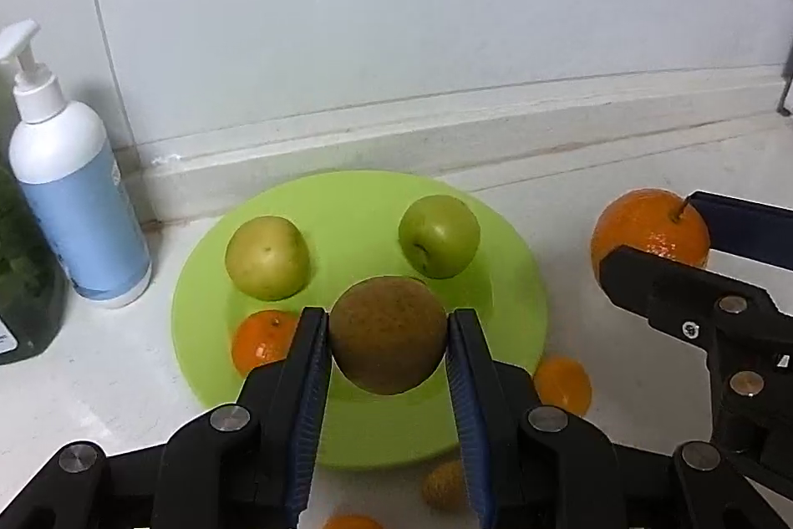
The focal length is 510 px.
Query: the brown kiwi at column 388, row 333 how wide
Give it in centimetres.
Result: 2.5 centimetres.
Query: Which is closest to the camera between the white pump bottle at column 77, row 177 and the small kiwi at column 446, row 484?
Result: The small kiwi.
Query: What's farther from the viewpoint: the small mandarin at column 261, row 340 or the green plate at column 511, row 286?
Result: The green plate.
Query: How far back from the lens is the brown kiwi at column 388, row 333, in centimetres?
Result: 10.7 centimetres.
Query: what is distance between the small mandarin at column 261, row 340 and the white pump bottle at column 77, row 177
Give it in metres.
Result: 0.129 metres.
